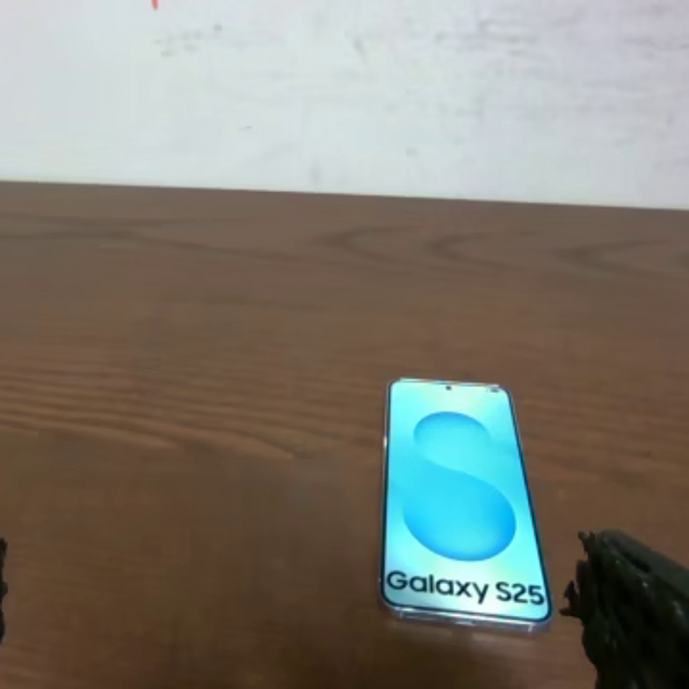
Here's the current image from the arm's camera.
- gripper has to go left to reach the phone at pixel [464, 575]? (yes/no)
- No
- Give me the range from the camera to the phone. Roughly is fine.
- 26 cm
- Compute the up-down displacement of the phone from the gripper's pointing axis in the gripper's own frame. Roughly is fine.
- Down: 13 cm
